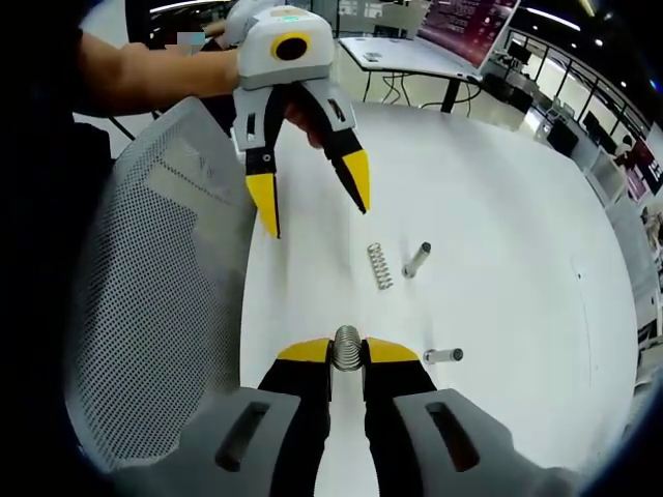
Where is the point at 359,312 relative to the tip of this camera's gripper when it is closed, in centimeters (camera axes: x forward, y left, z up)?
(9.1, -1.6, -0.6)

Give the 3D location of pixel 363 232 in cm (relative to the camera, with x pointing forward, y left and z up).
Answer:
(26.5, -2.8, 1.6)

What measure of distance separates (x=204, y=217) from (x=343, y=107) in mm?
194

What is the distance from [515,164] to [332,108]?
1.594ft

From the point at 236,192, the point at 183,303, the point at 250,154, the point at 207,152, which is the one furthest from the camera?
the point at 236,192

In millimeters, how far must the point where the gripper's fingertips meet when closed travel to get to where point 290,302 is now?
109

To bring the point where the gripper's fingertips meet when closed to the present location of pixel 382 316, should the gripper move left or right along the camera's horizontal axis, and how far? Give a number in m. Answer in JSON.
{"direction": "right", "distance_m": 0.039}

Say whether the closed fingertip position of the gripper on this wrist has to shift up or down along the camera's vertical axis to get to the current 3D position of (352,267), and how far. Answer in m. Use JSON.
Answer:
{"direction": "up", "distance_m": 0.038}

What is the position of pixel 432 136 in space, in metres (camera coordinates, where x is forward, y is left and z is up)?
(0.388, -0.191, 0.227)

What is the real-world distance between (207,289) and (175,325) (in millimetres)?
61

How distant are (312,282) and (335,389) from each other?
0.377 ft

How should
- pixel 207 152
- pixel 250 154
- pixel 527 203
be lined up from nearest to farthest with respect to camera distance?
1. pixel 250 154
2. pixel 207 152
3. pixel 527 203

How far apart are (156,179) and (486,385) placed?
41.6 cm

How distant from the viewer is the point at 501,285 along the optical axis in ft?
0.757

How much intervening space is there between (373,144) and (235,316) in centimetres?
34.5

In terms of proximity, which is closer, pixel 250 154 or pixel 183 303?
pixel 250 154

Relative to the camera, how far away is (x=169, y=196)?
175 mm

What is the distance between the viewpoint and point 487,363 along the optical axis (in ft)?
0.599

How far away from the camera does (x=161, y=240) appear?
6.44 inches

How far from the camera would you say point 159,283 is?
0.506 feet

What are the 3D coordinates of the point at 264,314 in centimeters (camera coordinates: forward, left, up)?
(21.2, 7.8, -7.1)

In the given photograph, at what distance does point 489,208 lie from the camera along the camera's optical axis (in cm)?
29.5

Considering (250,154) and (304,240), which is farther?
(304,240)

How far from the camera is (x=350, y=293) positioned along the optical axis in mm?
227

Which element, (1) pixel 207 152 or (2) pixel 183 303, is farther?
(1) pixel 207 152

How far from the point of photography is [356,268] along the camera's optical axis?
24.1 cm

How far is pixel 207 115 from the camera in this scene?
200 mm
